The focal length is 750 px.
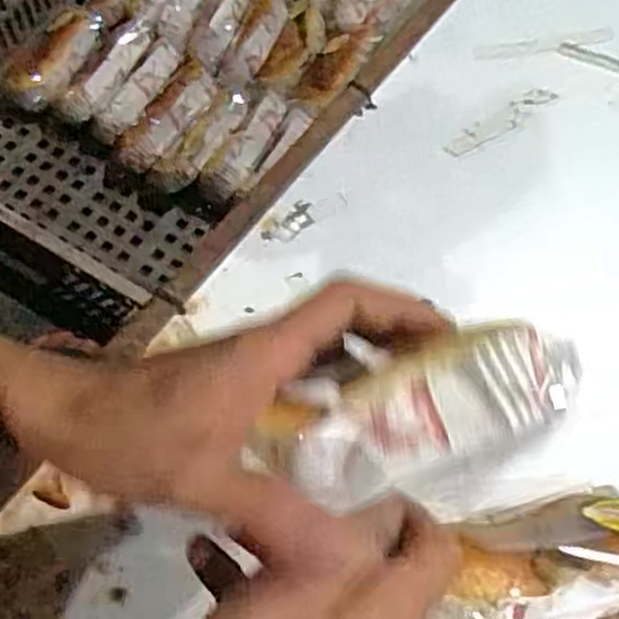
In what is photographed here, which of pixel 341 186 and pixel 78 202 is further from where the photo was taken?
pixel 78 202

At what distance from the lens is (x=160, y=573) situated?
424mm

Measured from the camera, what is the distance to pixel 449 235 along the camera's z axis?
54.5 cm

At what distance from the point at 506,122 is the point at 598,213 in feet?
0.298

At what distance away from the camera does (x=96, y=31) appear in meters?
0.838

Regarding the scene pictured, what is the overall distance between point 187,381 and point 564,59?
455mm

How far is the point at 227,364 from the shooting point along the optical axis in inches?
10.53

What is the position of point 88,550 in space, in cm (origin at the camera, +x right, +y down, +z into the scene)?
(-12.5, 13.5, 42.6)

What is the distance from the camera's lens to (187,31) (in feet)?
2.699

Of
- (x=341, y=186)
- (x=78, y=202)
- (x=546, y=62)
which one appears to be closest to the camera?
(x=341, y=186)

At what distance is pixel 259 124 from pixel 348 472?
581 millimetres

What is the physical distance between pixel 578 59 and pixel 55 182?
21.39 inches

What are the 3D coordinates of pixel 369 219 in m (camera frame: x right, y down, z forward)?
(0.041, -0.065, 0.535)

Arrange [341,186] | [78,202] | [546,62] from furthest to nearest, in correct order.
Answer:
[78,202]
[546,62]
[341,186]

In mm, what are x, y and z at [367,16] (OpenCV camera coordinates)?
(67, -347, 873)

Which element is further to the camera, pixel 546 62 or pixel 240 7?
pixel 240 7

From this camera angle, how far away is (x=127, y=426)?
0.829 ft

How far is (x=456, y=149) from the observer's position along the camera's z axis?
0.556 metres

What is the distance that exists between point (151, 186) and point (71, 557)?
46.0cm

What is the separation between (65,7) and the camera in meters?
0.839

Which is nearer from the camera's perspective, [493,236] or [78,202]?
[493,236]

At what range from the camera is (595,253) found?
1.762 ft

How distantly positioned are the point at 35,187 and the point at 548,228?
54.3 centimetres
